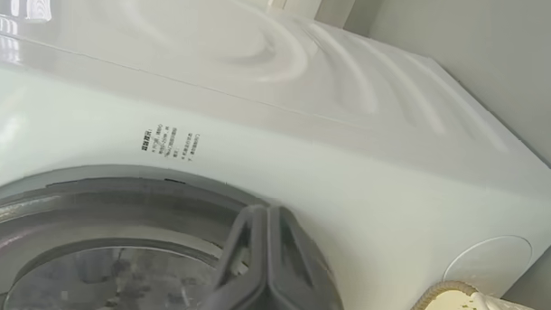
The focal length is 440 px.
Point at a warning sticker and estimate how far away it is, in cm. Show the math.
Location: (168, 141)
Endpoints: (143, 135), (197, 149)
Apparent size = sqrt((197 - 143)^2 + (149 - 135)^2) = 56 px
Physical size: about 4.6 cm
Distance = focal length * physical size / apparent size = 440 * 4.6 / 56 = 36.1 cm
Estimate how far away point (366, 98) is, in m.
0.509
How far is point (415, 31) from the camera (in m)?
0.918
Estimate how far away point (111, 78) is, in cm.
36.0
